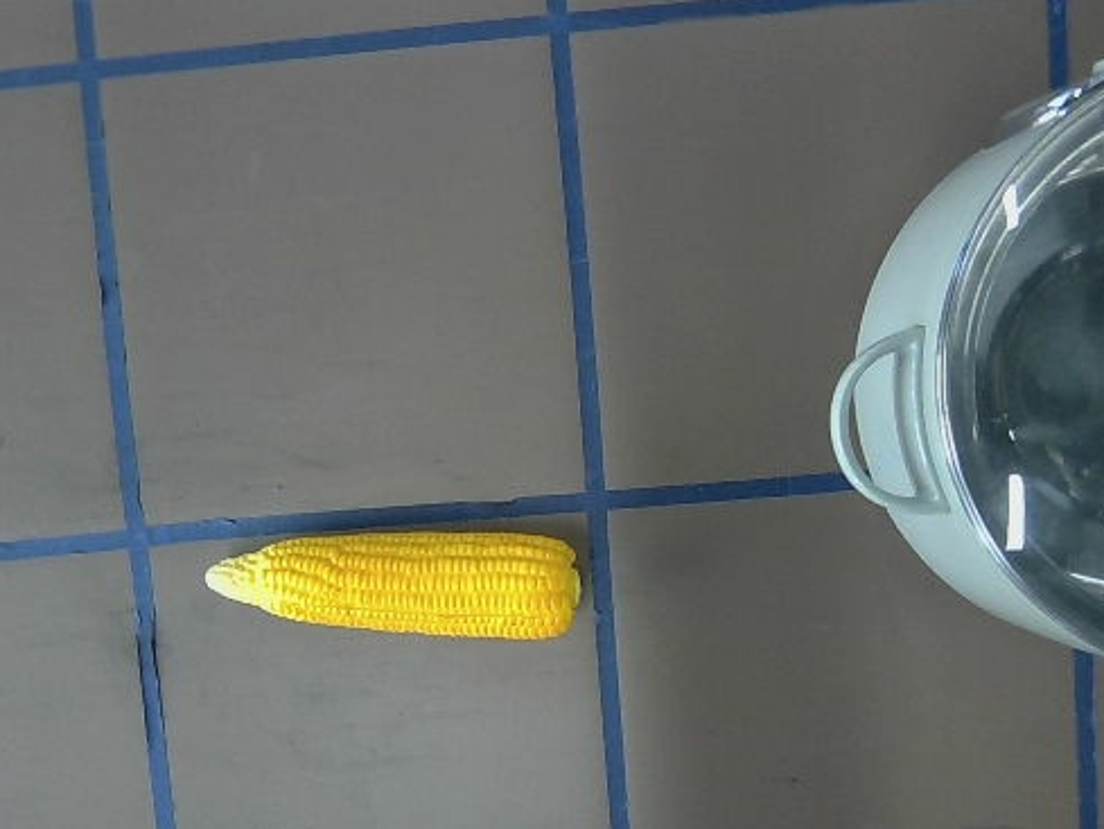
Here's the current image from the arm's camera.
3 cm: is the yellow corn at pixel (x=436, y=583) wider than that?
yes
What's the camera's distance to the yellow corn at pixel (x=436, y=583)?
495 mm
